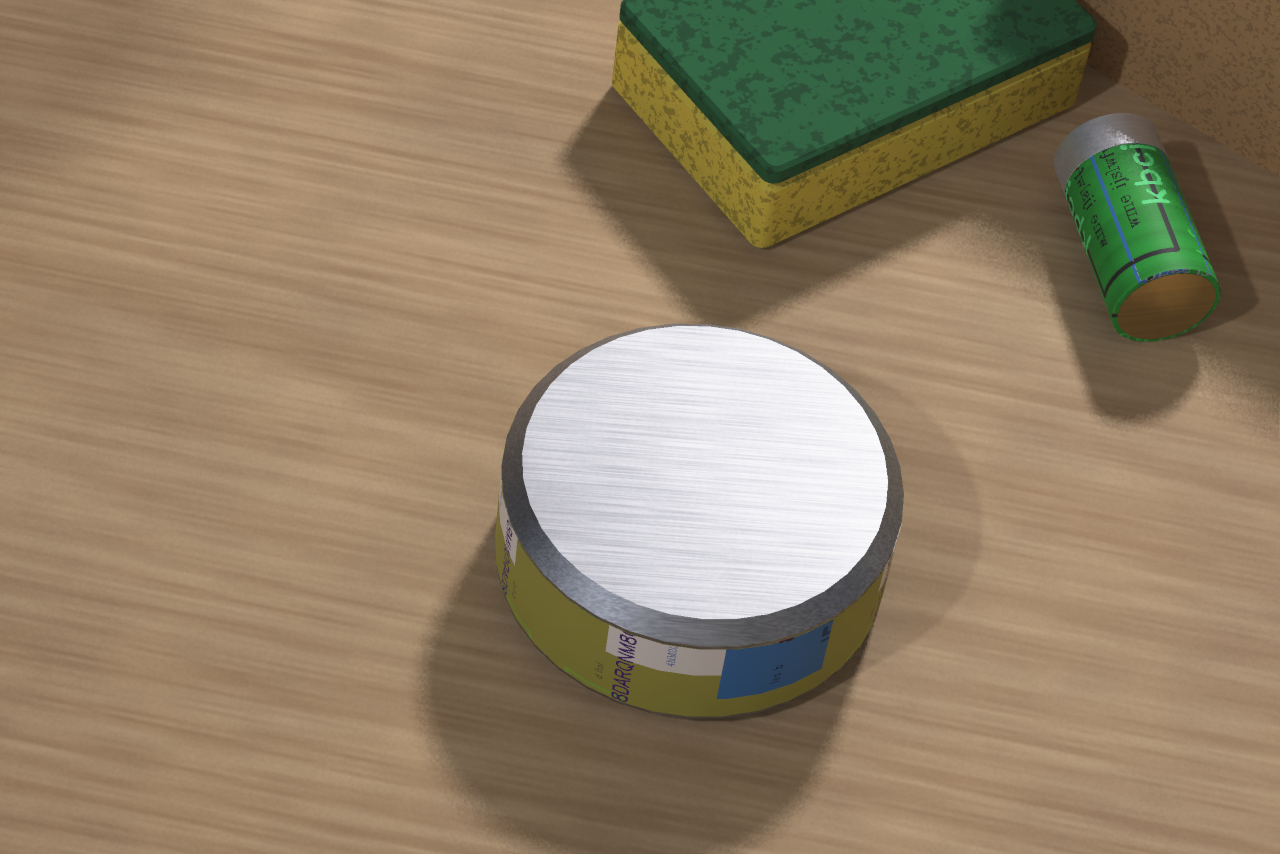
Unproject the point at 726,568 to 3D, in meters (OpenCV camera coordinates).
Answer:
(0.018, 0.029, 0.627)

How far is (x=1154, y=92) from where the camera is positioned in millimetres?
767

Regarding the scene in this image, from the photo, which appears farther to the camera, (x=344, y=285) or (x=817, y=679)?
(x=344, y=285)

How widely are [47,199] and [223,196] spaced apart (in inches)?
1.61

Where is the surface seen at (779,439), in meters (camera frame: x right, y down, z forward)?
(0.029, 0.003, 0.649)

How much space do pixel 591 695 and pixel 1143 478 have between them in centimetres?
14.1

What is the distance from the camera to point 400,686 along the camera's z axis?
0.644m

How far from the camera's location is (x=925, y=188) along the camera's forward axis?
74.5cm

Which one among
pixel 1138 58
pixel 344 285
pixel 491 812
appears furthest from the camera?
pixel 1138 58

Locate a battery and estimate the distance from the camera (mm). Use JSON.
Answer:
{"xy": [1136, 227], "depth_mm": 709}

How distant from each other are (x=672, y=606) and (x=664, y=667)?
0.57 inches

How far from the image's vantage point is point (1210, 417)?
0.708 metres

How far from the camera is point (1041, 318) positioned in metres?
0.722

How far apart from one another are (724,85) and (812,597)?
150 mm

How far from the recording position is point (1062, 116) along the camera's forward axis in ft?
2.507

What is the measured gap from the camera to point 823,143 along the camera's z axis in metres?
0.710

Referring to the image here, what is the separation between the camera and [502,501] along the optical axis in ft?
2.101

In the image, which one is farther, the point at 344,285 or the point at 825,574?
the point at 344,285
